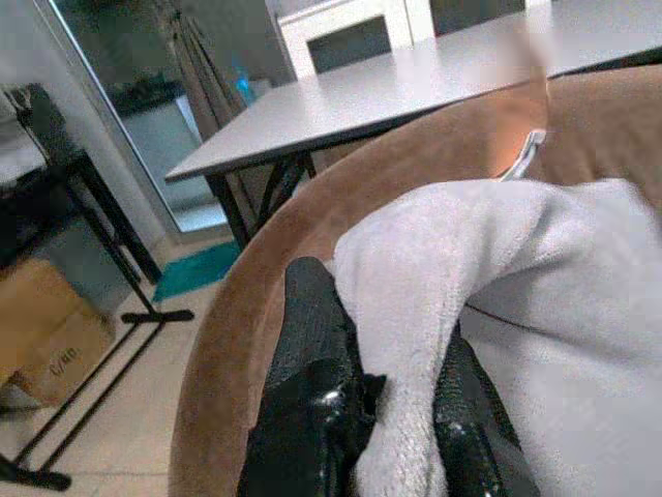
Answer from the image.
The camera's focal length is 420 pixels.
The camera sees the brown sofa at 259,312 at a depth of 38 centimetres.
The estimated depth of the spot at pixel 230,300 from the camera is 40 centimetres.
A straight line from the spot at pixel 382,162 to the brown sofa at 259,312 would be 22 centimetres long.
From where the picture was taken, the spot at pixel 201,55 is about 143 centimetres away.
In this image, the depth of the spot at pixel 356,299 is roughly 7 centimetres.
